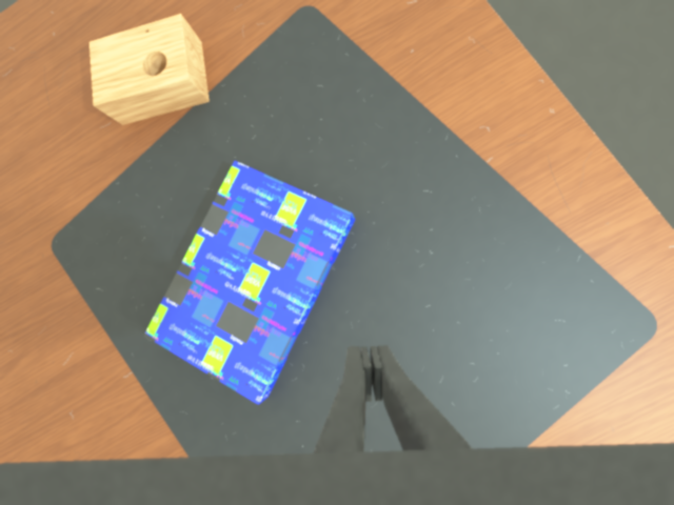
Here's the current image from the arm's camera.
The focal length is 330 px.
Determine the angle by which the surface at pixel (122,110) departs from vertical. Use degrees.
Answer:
0°
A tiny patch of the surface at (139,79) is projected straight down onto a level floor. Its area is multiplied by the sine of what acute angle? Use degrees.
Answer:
89°
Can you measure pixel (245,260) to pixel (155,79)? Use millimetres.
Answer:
195 millimeters
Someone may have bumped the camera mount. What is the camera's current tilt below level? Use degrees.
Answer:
78°
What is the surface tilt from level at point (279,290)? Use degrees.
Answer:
0°
